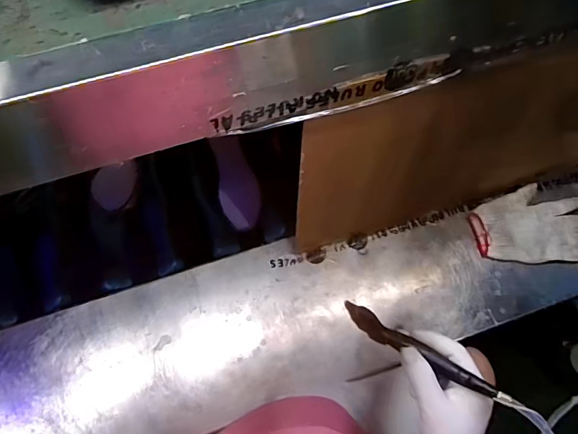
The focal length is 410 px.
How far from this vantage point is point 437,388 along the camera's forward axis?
376mm

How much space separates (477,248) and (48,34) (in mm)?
646

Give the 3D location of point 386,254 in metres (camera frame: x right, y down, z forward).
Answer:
(0.157, 0.061, 0.678)

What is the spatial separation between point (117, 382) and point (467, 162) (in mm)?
614

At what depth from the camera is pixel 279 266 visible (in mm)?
660

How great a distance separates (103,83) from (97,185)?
161mm

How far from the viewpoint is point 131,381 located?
580mm

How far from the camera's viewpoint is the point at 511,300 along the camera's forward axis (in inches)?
25.79

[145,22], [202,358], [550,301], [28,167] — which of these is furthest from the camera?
[28,167]

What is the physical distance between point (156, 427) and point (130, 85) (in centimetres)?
49.8

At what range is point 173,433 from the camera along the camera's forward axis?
0.559 m

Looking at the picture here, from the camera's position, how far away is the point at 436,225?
2.304ft

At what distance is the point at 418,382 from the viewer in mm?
378

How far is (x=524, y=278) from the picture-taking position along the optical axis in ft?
2.178

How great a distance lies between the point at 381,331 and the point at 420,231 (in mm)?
325

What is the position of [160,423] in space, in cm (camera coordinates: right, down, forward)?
(-17.8, 28.5, 56.3)

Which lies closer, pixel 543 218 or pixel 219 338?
pixel 219 338

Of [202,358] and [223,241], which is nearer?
[202,358]

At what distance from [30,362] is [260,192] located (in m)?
0.440

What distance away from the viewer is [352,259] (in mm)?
671

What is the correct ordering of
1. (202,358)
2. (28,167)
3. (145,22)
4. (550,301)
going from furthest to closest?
(28,167), (550,301), (202,358), (145,22)

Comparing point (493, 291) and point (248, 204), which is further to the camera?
point (248, 204)

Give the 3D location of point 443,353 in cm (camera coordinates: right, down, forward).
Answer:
(14.2, 12.6, 38.6)
